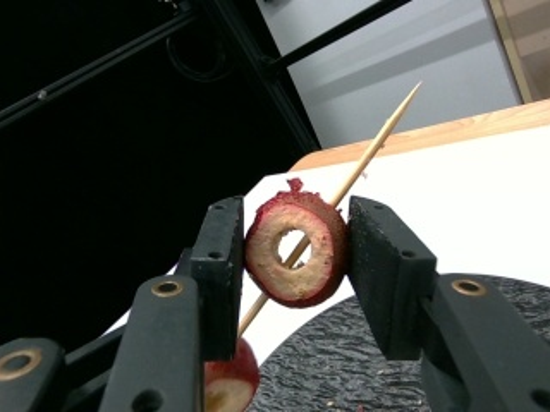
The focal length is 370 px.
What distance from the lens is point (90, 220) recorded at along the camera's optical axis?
1139 millimetres

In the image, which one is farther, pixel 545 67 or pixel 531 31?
pixel 545 67

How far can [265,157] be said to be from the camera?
160.1 centimetres

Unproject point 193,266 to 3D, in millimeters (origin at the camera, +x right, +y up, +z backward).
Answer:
(-16, -12, -73)

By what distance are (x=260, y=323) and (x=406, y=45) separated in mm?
1443

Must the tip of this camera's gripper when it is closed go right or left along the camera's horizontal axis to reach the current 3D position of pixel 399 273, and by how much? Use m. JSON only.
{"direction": "right", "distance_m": 0.018}

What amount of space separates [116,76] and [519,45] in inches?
54.47

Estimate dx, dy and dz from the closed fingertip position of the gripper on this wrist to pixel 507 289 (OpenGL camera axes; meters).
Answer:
(0.109, -0.035, -0.074)

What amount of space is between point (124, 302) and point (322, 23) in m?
1.30

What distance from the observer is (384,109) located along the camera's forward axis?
5.378 ft

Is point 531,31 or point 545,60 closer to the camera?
point 531,31

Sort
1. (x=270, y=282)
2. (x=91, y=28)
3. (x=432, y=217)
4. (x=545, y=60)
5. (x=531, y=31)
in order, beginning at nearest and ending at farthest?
1. (x=270, y=282)
2. (x=432, y=217)
3. (x=91, y=28)
4. (x=531, y=31)
5. (x=545, y=60)

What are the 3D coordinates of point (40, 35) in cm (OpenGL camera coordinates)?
(-68.5, 49.9, -106.6)

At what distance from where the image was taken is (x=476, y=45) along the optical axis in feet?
4.34

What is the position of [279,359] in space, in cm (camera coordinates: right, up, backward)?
(0.3, -9.6, -23.2)

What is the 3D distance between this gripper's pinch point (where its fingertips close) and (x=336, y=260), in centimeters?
1.9

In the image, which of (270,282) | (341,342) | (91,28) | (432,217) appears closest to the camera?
(270,282)

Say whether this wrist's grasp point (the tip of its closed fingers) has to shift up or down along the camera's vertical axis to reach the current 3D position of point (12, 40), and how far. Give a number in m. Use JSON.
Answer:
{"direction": "up", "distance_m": 0.471}

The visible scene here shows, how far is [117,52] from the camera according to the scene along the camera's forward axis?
47.18 inches

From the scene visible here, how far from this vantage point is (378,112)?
1.66 m

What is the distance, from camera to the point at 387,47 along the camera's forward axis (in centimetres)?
149.3

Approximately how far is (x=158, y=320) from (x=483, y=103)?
1620 mm

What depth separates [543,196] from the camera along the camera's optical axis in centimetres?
25.3

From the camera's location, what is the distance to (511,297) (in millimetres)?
183

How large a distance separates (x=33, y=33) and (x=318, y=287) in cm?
130.1

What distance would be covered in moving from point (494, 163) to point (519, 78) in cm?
126.4

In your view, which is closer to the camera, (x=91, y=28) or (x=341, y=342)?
(x=341, y=342)
